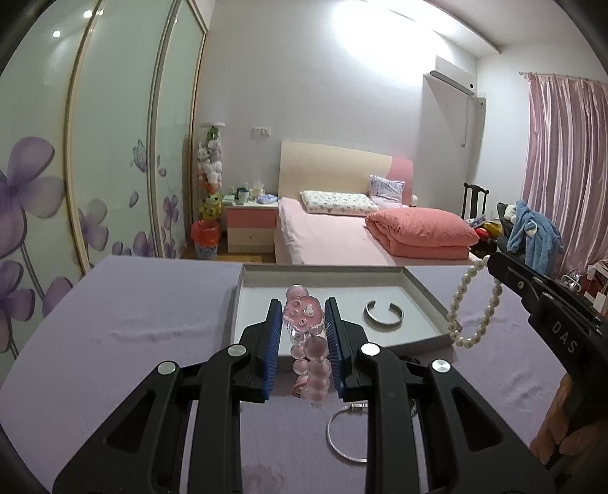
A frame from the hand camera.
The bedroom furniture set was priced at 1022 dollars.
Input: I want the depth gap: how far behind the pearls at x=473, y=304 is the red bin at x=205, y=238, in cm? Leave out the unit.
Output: 146.2
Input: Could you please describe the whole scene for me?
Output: A black gripper is holding some pink beads above a table covered in a pale purple cloth, where a shallow tray holds an open cuff-like band. Another black gripper, held by a hand on the right, has a string of pearly beads hanging from it. Behind the table is a bedroom with a pink bed, a wardrobe and pink curtains.
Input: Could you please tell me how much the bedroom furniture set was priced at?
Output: 1022 dollars
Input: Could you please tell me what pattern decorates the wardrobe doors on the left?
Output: They are decorated with large purple flowers.
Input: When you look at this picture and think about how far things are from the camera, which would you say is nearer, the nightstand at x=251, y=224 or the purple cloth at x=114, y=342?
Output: purple cloth
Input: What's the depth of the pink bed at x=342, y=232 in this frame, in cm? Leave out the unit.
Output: 157.4
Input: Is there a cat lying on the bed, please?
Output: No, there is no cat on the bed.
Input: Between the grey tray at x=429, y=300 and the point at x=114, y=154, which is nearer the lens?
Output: grey tray at x=429, y=300
